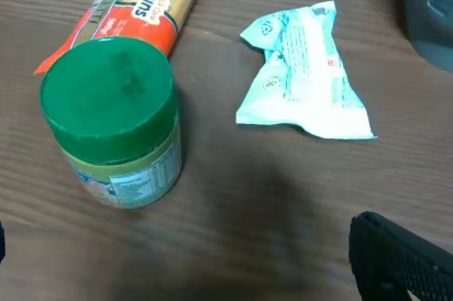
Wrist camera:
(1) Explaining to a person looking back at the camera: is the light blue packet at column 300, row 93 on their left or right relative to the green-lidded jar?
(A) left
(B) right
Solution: A
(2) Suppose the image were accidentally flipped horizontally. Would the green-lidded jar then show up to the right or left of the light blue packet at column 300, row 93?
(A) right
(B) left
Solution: A
